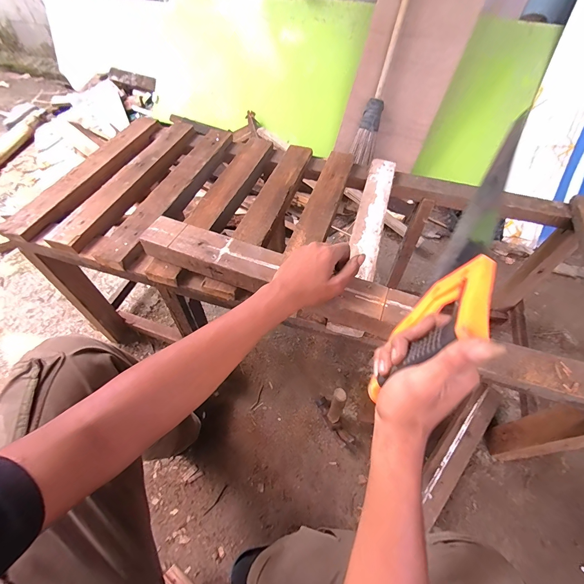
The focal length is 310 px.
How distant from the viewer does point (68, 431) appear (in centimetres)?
24.8

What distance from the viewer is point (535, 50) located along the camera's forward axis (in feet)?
3.46

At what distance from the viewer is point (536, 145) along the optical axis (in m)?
1.12

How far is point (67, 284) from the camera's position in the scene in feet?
2.35

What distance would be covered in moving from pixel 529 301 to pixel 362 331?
876 millimetres

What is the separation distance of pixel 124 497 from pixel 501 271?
1.28 meters

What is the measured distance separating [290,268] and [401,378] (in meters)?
0.21

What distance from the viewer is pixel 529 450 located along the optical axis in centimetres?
62.9

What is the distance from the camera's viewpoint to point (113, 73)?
1.62 m

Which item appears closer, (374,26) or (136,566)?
(136,566)

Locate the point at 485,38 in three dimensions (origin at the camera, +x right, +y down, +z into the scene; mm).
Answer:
(640, -837, 1019)

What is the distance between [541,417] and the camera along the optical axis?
1.985 feet

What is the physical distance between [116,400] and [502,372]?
48.4 centimetres

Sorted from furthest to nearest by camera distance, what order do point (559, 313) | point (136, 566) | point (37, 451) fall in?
point (559, 313) → point (136, 566) → point (37, 451)

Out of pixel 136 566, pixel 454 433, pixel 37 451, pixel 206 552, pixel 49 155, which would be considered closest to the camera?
pixel 37 451

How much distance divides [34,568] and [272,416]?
0.54 m

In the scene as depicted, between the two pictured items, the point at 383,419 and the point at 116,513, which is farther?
the point at 116,513

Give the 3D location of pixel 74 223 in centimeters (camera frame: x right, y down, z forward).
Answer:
(-39.9, -12.5, 56.5)

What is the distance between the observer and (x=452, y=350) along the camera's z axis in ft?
0.73

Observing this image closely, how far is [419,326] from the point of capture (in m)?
0.28

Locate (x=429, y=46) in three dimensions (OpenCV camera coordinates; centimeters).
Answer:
(46.6, -83.0, 104.2)

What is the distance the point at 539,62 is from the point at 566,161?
35.3cm

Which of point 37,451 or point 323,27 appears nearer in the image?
point 37,451
